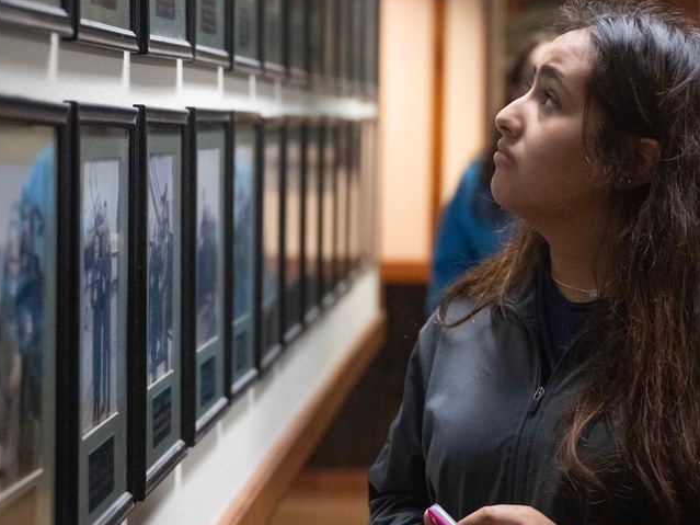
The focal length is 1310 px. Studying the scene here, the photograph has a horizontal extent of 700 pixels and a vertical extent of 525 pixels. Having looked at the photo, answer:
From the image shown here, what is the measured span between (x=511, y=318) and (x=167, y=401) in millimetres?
798

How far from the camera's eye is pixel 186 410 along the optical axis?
9.00 feet

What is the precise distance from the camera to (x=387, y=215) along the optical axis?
8505 mm

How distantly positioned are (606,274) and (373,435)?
19.9ft

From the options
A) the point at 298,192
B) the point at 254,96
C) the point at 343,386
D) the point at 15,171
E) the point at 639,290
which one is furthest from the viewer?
the point at 343,386

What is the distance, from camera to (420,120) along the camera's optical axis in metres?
8.55

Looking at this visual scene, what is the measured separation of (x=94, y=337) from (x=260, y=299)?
1.72 m

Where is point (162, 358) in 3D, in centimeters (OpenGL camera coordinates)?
(-36, -19, -254)

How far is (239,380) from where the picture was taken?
3.44 m

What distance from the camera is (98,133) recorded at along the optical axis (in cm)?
201

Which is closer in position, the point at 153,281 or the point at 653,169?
the point at 653,169

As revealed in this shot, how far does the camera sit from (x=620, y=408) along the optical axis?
1.92m

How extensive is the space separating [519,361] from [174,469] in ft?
3.31

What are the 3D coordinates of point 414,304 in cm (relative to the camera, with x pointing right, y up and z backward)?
(40, -26, -816)

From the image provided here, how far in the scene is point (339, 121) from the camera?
5611 millimetres

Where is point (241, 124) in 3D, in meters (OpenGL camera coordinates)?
(-0.28, 0.35, -3.38)

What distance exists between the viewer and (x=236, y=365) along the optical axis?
342cm

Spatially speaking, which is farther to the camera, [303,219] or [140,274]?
[303,219]

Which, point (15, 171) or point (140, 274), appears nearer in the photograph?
point (15, 171)

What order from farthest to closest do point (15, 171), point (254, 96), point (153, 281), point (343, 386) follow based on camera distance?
point (343, 386) > point (254, 96) > point (153, 281) > point (15, 171)

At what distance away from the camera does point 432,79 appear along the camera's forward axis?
28.1 ft

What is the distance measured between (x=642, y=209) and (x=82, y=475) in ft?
3.11

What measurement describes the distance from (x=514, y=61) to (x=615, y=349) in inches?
103
